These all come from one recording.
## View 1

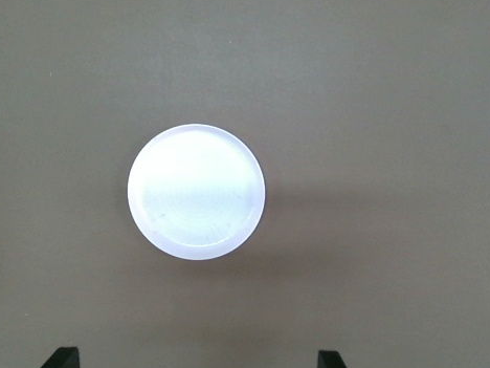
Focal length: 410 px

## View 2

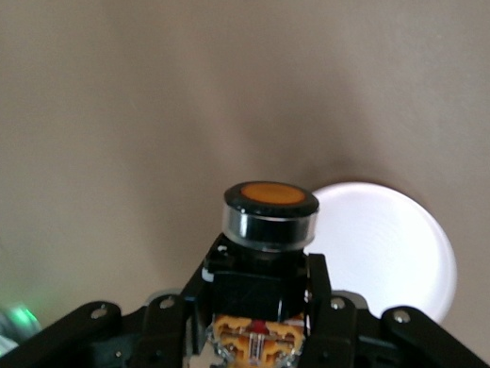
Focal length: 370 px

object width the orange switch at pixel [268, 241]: 3.3 cm.
